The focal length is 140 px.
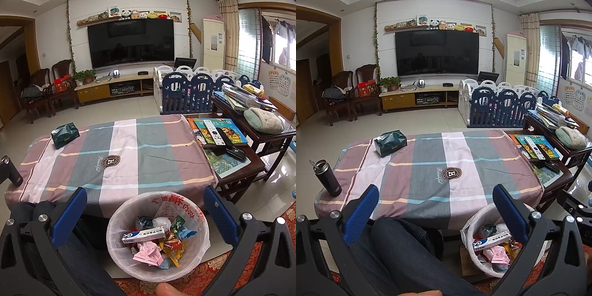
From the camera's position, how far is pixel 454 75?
262.3cm

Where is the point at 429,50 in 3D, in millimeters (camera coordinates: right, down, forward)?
(-263, -1885, 2227)

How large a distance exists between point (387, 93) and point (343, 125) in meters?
1.074

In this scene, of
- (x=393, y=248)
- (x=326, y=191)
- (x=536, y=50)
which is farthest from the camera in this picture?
(x=536, y=50)

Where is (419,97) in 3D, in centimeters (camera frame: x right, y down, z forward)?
(-43.2, -92.9, 242.3)

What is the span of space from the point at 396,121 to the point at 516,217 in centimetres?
229.8

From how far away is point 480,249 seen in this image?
358 mm

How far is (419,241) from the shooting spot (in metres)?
0.342

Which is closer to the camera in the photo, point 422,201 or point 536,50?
point 422,201

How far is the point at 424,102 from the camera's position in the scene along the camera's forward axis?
248.0cm

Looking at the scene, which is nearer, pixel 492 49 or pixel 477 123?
pixel 477 123

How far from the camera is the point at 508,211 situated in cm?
9.0

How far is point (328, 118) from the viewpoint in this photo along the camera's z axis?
2.514m

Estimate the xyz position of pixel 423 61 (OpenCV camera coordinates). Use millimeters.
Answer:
(-371, -1694, 2349)

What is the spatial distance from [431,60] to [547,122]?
95.73 inches

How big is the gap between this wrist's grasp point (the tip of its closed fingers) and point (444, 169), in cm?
47.0

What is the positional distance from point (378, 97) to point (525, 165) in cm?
248.0

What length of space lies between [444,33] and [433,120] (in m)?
1.791

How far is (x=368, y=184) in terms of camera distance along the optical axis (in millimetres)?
504

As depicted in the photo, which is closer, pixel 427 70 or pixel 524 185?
pixel 524 185

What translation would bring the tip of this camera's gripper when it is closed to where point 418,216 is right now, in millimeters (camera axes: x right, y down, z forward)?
(-70, 188, 276)

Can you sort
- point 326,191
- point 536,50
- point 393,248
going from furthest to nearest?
1. point 536,50
2. point 326,191
3. point 393,248

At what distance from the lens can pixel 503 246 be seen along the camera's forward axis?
373 millimetres

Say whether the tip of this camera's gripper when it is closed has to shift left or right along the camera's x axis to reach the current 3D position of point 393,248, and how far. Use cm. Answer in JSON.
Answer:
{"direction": "left", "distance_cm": 11.0}

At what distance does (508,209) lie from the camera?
8.9 cm

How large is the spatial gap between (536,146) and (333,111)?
3.455 m

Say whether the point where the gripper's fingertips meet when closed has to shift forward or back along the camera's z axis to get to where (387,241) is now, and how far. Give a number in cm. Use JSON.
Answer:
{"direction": "forward", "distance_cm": 14.5}
